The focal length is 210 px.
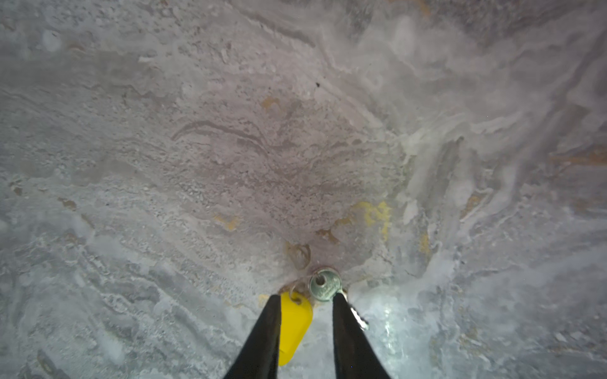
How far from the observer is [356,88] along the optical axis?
10.0cm

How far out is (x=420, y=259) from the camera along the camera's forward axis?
109 mm

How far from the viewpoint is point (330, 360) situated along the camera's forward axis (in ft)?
0.41

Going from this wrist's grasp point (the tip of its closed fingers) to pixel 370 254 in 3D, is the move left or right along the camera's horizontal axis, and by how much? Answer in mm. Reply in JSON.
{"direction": "right", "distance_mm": 35}

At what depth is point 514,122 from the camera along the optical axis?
0.313 ft

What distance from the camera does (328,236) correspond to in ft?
0.37

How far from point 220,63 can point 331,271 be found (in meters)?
0.11

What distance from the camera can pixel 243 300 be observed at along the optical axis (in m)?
0.12

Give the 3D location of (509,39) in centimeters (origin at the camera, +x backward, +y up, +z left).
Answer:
(-9.1, 5.8, -8.7)

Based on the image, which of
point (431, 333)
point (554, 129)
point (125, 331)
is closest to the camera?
point (554, 129)

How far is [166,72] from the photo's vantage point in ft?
0.35

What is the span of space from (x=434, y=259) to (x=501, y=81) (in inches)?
3.24

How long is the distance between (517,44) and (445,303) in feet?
0.39

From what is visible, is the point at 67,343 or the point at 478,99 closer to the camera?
the point at 478,99

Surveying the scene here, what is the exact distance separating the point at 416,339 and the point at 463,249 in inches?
2.08

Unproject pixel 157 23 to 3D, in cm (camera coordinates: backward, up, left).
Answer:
(-10.4, 7.4, 7.2)

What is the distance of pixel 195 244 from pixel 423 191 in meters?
0.12

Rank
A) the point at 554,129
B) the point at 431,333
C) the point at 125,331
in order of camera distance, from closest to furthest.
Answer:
the point at 554,129 → the point at 431,333 → the point at 125,331

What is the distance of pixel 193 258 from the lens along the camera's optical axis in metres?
0.12

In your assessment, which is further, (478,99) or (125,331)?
(125,331)

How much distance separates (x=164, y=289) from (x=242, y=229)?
6.3 centimetres

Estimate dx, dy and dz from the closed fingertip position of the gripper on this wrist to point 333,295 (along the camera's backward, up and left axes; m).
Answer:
(-0.021, -0.006, -0.016)

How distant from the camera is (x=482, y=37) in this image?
0.300 ft

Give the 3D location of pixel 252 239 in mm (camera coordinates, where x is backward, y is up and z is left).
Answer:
(-117, -28, 29)

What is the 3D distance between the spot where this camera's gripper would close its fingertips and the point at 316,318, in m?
0.03

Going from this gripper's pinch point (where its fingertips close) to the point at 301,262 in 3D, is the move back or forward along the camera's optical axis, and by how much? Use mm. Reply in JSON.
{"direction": "forward", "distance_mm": 22}
